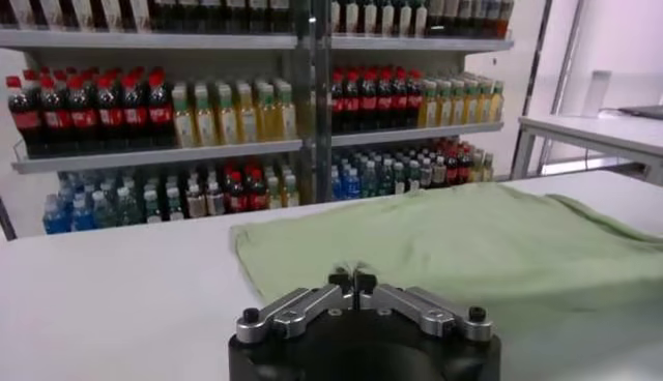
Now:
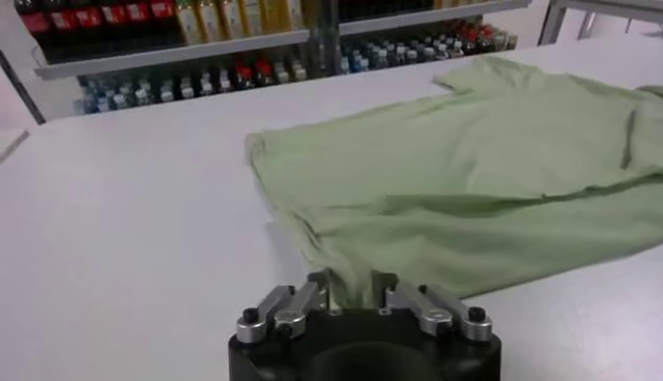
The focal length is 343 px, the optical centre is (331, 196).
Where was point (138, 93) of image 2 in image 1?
[120, 191]
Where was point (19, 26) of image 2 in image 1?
[8, 122]
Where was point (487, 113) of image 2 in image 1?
[504, 254]
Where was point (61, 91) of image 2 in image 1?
[36, 185]
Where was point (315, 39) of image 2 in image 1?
[307, 149]
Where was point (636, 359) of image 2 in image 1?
out of view
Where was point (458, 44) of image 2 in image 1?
[440, 158]
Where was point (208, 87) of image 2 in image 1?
[195, 188]
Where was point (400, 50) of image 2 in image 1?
[387, 162]
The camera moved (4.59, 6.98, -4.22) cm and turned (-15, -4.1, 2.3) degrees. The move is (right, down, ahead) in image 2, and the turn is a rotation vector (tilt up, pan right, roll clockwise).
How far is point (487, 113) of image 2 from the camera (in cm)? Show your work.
In image 1: (504, 254)
Lens distortion: small
With the camera's turn undone = (504, 254) rotated by (15, 4.1, -2.3) degrees = (535, 156)
Parallax in x = 535 - 487 = 48 px
Pixels from centre = 535 - 331 = 204 px
Depth = (focal length * move right - pixels from centre * move ahead) / parallax = (343 * 4.59 - 204 * (-4.22)) / 48 = (1574.37 - (-860.88)) / 48 = 2435.25 / 48 = 50.7 cm
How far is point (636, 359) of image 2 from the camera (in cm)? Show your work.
In image 1: out of view, so can't triangulate
Depth by eye ~ 22.1 cm
